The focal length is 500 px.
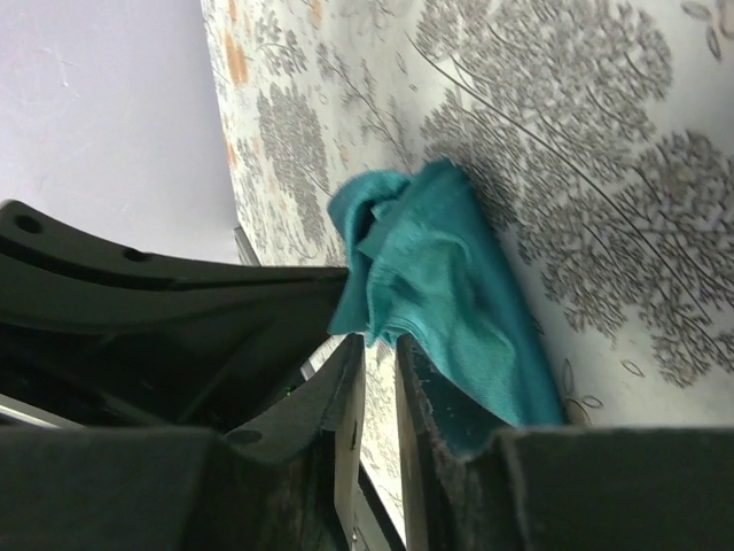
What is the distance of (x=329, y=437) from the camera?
0.242 ft

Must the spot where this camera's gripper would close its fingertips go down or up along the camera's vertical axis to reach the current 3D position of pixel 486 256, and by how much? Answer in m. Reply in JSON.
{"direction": "up", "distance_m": 0.025}

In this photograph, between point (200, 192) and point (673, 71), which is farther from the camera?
point (200, 192)

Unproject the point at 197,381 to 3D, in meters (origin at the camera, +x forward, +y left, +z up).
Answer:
(0.175, 0.059, -0.037)

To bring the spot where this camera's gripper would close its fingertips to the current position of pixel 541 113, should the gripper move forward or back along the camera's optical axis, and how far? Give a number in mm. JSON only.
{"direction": "back", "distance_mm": 31}

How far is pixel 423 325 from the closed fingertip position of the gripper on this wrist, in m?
0.015

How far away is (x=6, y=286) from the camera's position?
136 millimetres

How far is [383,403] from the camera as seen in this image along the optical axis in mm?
293

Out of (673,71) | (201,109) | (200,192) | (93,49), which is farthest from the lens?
(200,192)

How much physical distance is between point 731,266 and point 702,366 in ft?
0.073

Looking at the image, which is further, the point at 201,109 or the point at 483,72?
the point at 201,109

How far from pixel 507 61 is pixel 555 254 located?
50mm

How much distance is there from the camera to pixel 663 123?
0.091m

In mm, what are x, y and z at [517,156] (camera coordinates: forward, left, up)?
(130, -40, 31)

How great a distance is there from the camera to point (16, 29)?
1.620 ft

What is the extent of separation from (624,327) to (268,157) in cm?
33.2

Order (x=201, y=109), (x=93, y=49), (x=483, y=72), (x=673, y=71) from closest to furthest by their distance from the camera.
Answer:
(x=673, y=71) < (x=483, y=72) < (x=93, y=49) < (x=201, y=109)

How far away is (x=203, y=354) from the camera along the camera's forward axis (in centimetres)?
17.0

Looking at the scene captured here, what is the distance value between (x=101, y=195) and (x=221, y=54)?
259 mm

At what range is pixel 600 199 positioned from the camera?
109 millimetres

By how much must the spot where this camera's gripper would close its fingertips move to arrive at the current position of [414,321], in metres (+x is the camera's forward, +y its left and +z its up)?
(0.004, -0.011, 0.006)

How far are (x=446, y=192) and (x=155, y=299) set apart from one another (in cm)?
9.7

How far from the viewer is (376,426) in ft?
1.031

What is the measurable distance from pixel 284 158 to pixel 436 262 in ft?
0.760

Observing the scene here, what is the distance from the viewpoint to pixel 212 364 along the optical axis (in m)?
0.174

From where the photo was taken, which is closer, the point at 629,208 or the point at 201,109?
the point at 629,208

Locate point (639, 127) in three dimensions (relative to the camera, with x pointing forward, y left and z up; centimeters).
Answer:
(9.5, -5.3, 2.9)
